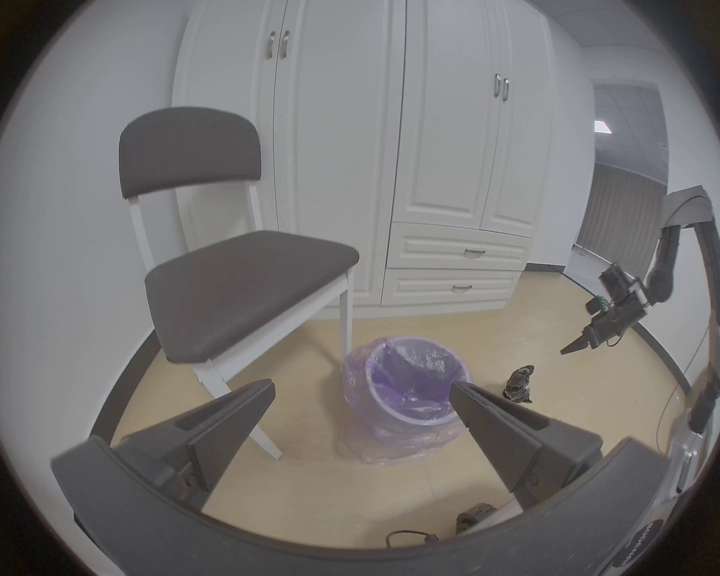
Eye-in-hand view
### Does the camera see the point at 474,179 from a shorter distance than the point at 261,159? Yes or no?
No

### What's the camera depth reading for the point at 509,188 in millimetres?
640

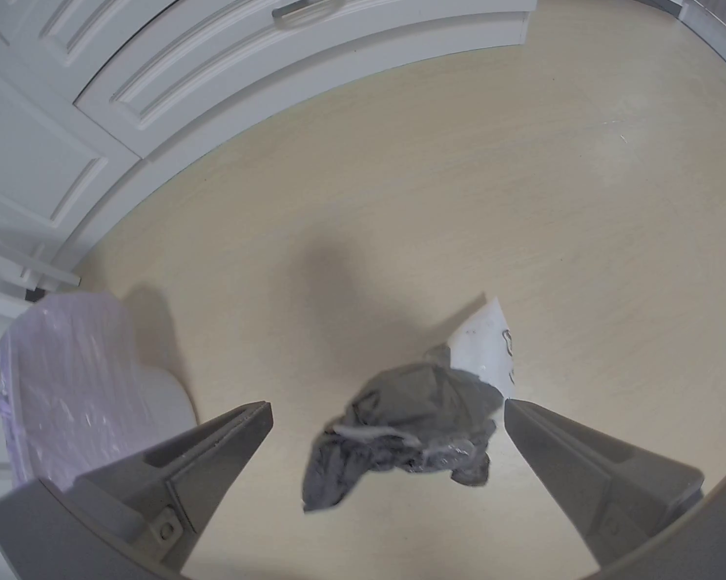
### Does the camera see the point at 256,58 from a shorter distance than the point at 599,262? Yes or no?
No

### What's the camera depth reading for the point at 207,225 in millimetres?
378

